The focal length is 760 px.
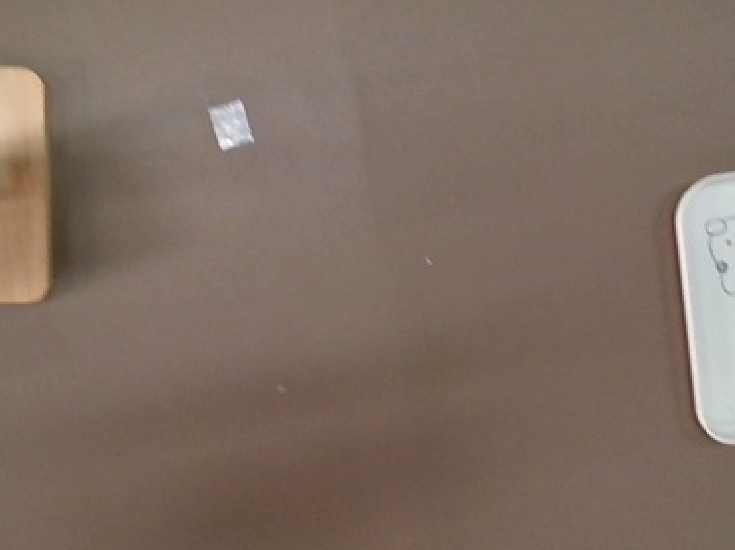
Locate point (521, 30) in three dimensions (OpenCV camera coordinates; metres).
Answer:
(0.115, -0.182, 0.575)

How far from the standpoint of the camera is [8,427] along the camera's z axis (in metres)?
0.54

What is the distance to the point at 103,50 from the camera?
20.97 inches

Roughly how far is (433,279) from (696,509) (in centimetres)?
29.7

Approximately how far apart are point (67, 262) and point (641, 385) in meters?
0.45

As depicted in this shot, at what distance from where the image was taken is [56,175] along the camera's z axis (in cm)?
53.3

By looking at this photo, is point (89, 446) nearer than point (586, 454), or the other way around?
point (89, 446)

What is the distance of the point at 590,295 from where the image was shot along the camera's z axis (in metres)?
0.59

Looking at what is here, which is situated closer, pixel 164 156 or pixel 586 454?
pixel 164 156

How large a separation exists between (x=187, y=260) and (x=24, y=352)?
0.13 meters

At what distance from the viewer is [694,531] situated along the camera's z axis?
619 millimetres

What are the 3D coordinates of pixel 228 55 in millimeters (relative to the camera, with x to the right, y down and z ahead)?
(-98, -154, 545)

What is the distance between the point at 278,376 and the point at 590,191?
0.28m

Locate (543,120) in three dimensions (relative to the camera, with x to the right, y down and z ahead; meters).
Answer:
(0.133, -0.116, 0.581)

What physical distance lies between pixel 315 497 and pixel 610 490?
0.783 feet

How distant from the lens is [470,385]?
0.58m

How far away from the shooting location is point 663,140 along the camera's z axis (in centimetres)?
59.6

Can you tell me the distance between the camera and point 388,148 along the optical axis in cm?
56.5

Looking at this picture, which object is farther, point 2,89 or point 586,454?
point 586,454

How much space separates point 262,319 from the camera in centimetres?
55.9

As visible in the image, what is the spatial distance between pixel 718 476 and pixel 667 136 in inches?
11.10
